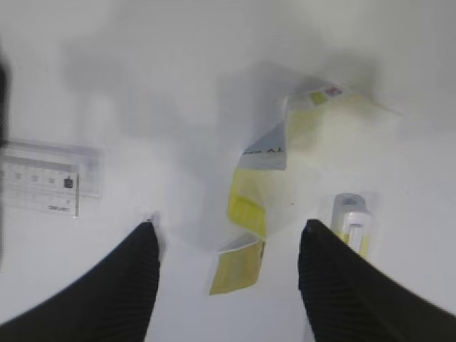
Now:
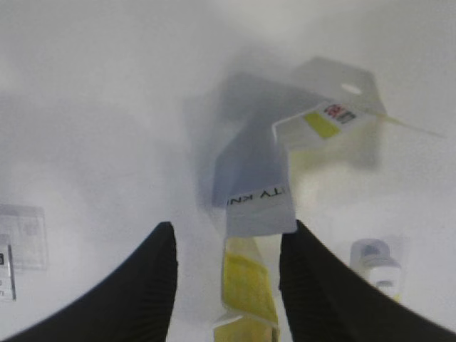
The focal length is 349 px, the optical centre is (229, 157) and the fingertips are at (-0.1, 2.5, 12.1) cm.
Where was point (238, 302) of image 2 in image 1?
[239, 221]
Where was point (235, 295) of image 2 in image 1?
[238, 216]
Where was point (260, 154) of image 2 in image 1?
[271, 119]
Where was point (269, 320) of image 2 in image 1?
[260, 235]
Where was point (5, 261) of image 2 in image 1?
[73, 185]
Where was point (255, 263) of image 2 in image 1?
[257, 205]
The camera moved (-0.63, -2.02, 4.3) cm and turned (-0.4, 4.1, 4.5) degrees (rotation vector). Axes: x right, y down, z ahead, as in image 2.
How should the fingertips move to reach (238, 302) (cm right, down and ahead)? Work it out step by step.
Same point in image 1: (239, 221)
Lens distortion: small
With the camera's turn undone = (239, 221) rotated by (0.4, -4.1, -4.5) degrees = (219, 218)
Parallax in y = 218 - 302 = -84 px
Pixels from centre = 218 - 157 = 61 px
Depth = (focal length · move down - pixels from centre · move ahead) / parallax = (349 · (-2.02) - 61 · 4.3) / (-84) = (-704.98 - 262.3) / (-84) = -967.28 / (-84) = 11.5 cm
Right of the camera = (x - centre x) · depth / focal length = (238 - 229) · 11.5 / 349 = 0.3 cm
Down from the camera = (y - centre y) · depth / focal length = (302 - 157) · 11.5 / 349 = 4.8 cm
From the fingertips = (right, down, depth) - fingertips = (0.3, 4.8, 11.5) - (-0.1, 2.5, 12.1) = (0.4, 2.3, -0.6) cm
Between the fingers? maybe
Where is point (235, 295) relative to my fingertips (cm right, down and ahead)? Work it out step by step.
Same point in image 1: (238, 216)
Lens distortion: small
With the camera's turn undone = (238, 216) rotated by (0.4, -4.1, -4.5) degrees = (218, 214)
Parallax in y = 214 - 295 = -81 px
Pixels from centre = 214 - 157 = 57 px
Depth = (focal length · move down - pixels from centre · move ahead) / parallax = (349 · (-2.02) - 57 · 4.3) / (-81) = (-704.98 - 245.1) / (-81) = -950.08 / (-81) = 11.7 cm
Right of the camera = (x - centre x) · depth / focal length = (235 - 229) · 11.7 / 349 = 0.2 cm
Down from the camera = (y - centre y) · depth / focal length = (295 - 157) · 11.7 / 349 = 4.6 cm
From the fingertips = (right, down, depth) - fingertips = (0.2, 4.6, 11.7) - (-0.1, 2.5, 12.1) = (0.3, 2.1, -0.4) cm
Between the fingers? maybe
